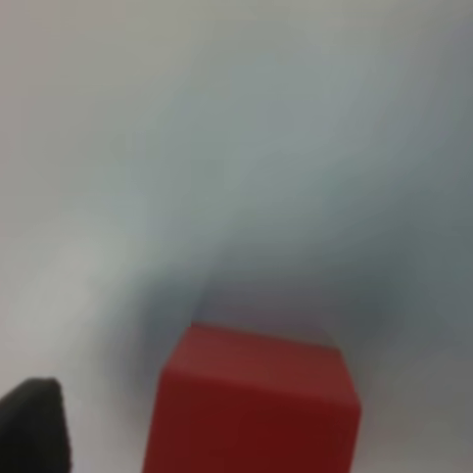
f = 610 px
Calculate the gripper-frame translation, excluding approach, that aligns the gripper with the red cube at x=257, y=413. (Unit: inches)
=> Jog 0.2 inches left and 0.2 inches down.
